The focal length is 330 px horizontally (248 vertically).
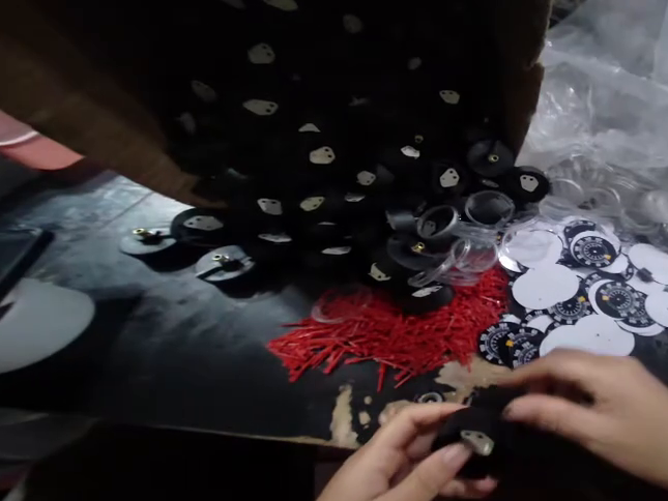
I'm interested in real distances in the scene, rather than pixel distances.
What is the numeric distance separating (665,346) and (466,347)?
0.176m

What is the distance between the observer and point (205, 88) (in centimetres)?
39.3

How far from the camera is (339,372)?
0.310m

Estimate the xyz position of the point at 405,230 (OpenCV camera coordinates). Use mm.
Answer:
(56, -24, 326)

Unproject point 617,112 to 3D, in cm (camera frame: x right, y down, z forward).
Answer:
(29.9, -22.5, 29.0)

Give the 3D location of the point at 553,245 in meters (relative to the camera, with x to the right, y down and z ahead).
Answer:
(0.188, -0.003, 0.276)

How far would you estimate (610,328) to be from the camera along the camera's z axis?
0.759ft

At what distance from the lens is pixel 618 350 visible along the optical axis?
8.76 inches

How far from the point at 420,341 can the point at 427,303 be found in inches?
1.59

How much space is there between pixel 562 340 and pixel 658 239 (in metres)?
0.189

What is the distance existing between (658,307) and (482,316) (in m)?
0.167

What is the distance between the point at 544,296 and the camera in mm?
263

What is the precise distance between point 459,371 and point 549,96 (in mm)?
361

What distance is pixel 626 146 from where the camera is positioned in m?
0.283

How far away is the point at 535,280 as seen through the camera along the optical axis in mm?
271

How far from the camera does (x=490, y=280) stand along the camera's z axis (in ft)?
0.968

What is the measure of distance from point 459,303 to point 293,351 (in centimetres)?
13.6

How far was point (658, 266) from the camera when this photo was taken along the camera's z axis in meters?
0.240
